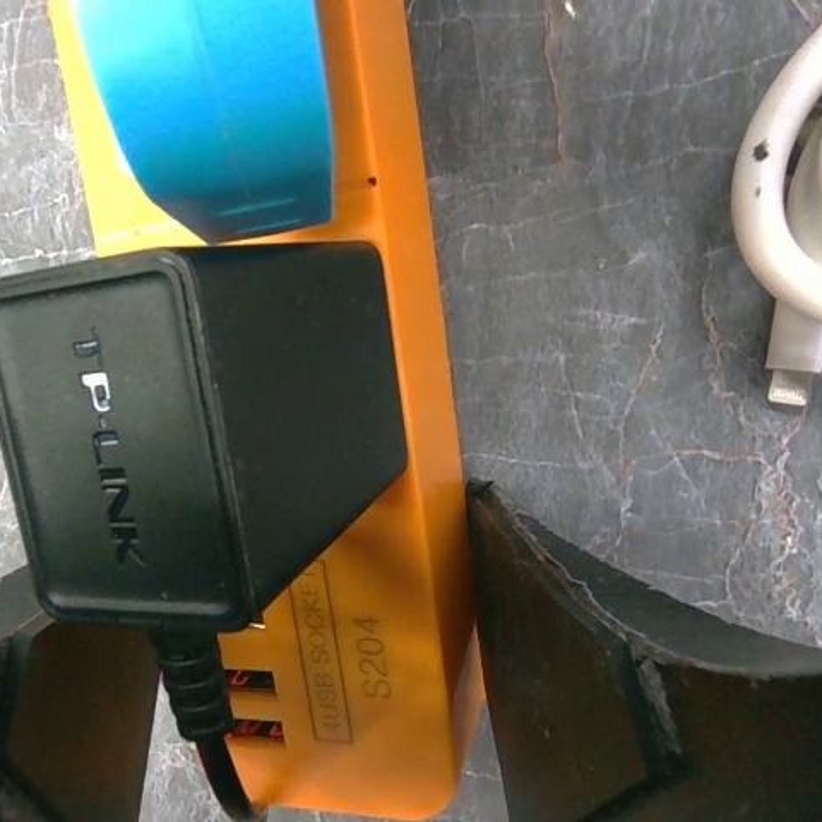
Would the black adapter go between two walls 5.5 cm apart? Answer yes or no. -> yes
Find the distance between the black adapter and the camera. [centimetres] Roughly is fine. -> 6 cm
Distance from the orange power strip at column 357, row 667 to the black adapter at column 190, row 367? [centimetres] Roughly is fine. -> 7 cm
